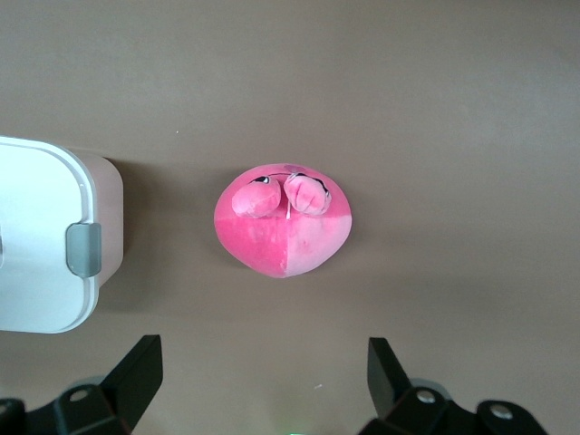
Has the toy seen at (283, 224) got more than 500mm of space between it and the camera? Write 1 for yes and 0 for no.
0
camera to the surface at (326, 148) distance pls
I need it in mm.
539mm
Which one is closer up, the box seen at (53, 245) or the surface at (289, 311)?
the box seen at (53, 245)
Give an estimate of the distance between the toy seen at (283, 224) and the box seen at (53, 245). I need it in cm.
26.9cm
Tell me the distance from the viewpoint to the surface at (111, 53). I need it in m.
0.506m
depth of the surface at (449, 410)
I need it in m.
0.102m
